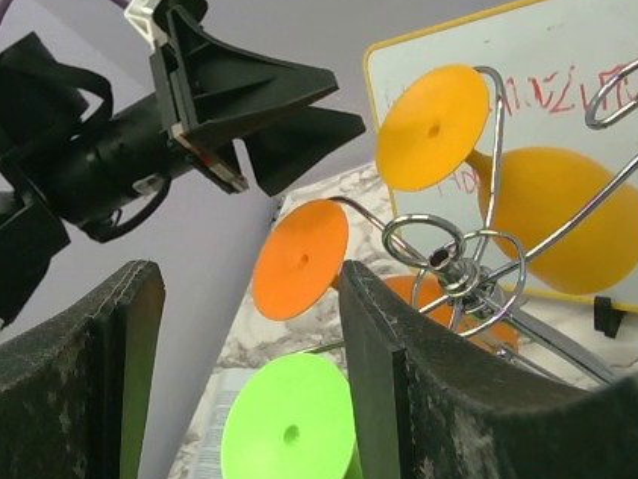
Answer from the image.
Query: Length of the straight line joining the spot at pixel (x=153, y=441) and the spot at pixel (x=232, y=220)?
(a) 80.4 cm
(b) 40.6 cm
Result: b
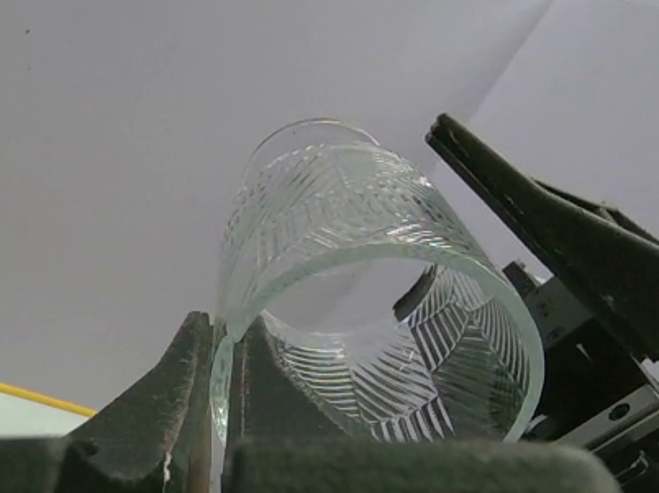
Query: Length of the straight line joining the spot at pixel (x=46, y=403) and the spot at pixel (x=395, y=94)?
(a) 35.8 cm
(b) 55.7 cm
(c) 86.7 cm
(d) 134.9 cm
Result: b
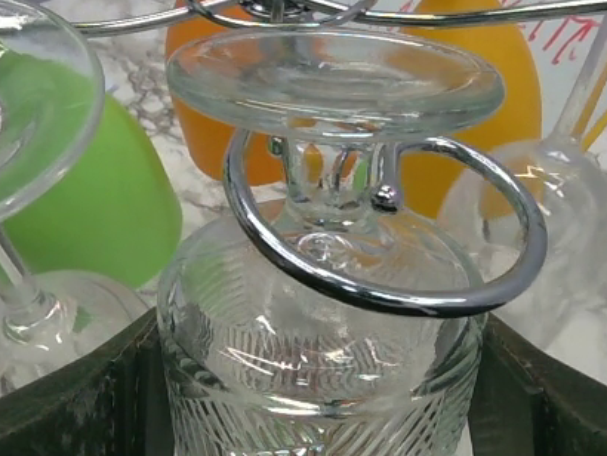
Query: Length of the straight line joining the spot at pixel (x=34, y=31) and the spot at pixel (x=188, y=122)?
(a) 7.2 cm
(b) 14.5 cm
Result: b
